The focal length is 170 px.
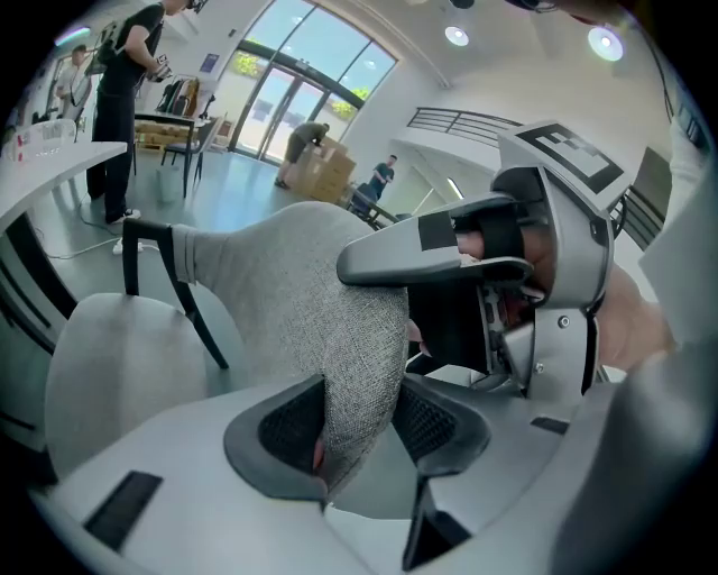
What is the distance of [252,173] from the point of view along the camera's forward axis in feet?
8.391

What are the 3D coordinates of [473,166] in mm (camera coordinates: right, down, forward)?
(2254, -2381, 2521)

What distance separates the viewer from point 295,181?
2.854 meters

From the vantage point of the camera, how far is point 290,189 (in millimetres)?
2908

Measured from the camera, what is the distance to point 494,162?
209.1 centimetres

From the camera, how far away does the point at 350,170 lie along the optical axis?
325.5 cm

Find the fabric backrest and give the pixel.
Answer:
(291, 280)

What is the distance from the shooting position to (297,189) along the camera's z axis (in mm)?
2989

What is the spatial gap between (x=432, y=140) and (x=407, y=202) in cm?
246.4

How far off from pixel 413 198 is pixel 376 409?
6.526 metres

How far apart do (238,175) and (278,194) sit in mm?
802

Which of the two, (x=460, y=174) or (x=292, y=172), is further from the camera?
(x=460, y=174)

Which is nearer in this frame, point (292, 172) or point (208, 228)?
point (208, 228)

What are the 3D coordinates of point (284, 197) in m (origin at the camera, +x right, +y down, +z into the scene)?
(-1.244, -1.521, 2.500)

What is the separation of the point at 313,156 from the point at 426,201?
4.313 metres

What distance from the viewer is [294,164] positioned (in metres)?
2.624

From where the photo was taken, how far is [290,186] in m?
2.883
